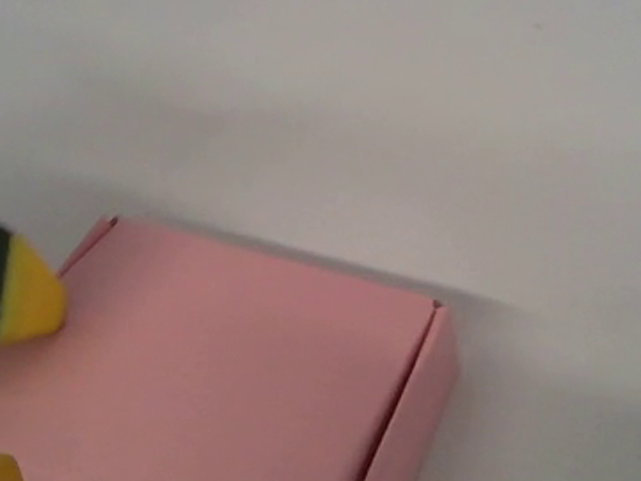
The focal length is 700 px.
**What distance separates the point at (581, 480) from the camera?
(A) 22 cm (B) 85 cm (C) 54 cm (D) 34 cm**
(A) 22 cm

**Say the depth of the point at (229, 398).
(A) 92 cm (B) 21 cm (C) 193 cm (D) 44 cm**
(B) 21 cm

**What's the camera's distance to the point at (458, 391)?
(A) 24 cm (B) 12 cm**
(A) 24 cm

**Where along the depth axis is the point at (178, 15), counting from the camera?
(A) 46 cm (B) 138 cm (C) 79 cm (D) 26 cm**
(A) 46 cm

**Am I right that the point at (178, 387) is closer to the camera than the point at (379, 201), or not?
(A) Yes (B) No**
(A) Yes

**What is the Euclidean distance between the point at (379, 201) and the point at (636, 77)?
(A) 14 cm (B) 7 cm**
(A) 14 cm

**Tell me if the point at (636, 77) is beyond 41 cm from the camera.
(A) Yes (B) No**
(B) No

